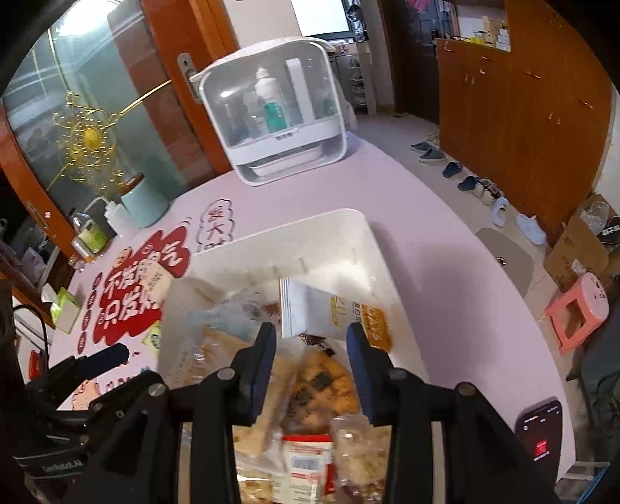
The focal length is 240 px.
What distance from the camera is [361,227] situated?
25.3 centimetres

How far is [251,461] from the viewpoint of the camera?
0.149 meters

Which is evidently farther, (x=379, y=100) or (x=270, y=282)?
(x=379, y=100)

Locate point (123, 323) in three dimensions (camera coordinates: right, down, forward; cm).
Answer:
(-37.5, 11.3, 35.7)

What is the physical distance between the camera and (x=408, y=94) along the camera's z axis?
2233mm

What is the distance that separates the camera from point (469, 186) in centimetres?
134.7

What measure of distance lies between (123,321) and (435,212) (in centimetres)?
61.9

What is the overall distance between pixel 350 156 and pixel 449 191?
128.4cm

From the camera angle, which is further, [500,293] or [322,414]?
[500,293]

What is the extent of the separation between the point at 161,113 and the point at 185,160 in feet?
0.573

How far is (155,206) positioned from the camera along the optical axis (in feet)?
1.748

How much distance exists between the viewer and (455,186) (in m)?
1.415

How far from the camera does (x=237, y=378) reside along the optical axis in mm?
73

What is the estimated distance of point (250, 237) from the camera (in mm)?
268

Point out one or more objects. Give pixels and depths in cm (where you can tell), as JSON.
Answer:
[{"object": "phone", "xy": [540, 434]}, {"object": "bin", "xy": [348, 221], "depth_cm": 26.5}]

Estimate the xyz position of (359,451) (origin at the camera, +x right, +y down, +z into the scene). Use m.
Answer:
(0.037, 0.142, 0.139)

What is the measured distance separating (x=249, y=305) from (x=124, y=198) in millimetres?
515

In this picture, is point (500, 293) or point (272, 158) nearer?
point (500, 293)
